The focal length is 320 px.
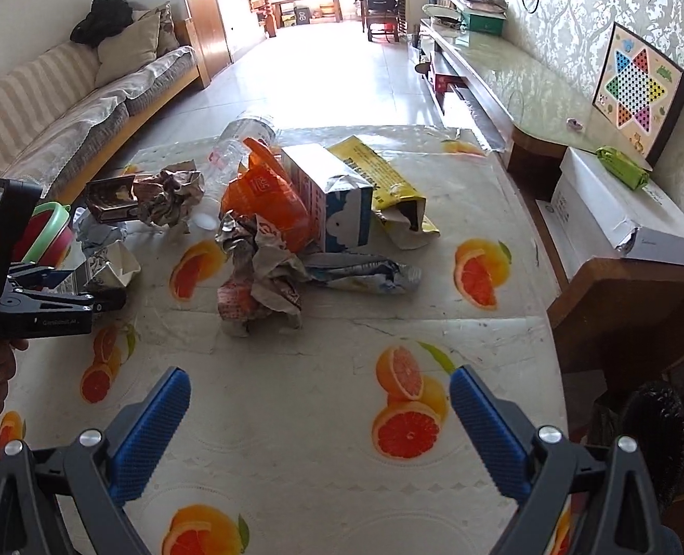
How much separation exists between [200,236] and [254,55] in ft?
10.022

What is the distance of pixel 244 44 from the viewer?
246.4 centimetres

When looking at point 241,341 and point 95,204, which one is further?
point 95,204

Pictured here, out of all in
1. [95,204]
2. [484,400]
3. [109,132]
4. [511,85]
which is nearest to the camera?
[484,400]

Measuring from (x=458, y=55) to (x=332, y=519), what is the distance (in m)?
1.165

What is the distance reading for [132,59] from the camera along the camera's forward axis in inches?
51.30

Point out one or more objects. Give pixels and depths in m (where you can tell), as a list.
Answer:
- crumpled paper wad [260, 275]: 0.194 m
- cup [117, 264]
- milk carton [333, 196]: 0.208 m

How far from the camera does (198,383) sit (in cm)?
20.1

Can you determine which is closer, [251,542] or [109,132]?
[251,542]

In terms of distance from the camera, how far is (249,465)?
0.551 ft

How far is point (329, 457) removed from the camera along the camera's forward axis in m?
0.170

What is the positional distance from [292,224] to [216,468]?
179 mm

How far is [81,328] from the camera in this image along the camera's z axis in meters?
0.170

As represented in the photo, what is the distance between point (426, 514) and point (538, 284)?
196mm

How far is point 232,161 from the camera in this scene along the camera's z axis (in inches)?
11.57

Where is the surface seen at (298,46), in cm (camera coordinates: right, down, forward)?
(-37.7, -219.5, 244.5)

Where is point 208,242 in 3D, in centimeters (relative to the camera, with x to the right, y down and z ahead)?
(-12.7, -3.4, 28.7)

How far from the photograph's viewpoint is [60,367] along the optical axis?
0.205 m
